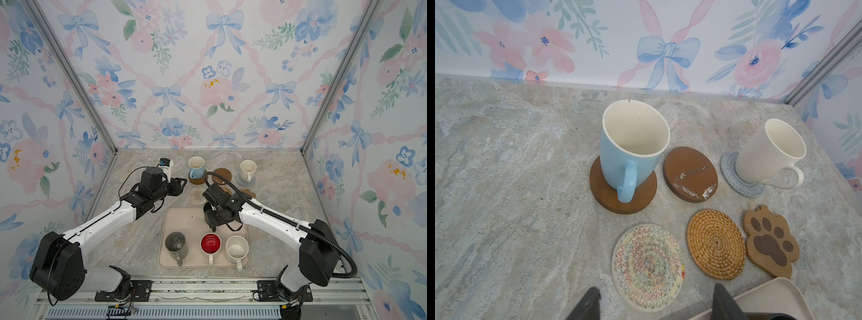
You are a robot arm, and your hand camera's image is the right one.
Input: my fingertips and the plain brown disc seen at [607, 197], less than 10 inches apart? (Y/N)
Output: Y.
Input: For the grey-blue woven round seen at [731, 175], what's the left/right correction for the gripper? A rough figure will do. Say it as you would aloud.
Output: Right by six inches.
Input: Does the glossy dark-brown disc seen at [690, 174] appear on the left or right relative to the tool tip?
Output: Right.
Input: The gripper tips — how far from the cream cup seen at [771, 155]? A rough figure will do. Say it as you would aloud.
Output: Thirteen inches.
Input: How far to go forward till I'm level with the grey-blue woven round seen at [731, 175]? A rough figure will do. Say it as you would aloud.
Output: Twelve inches.
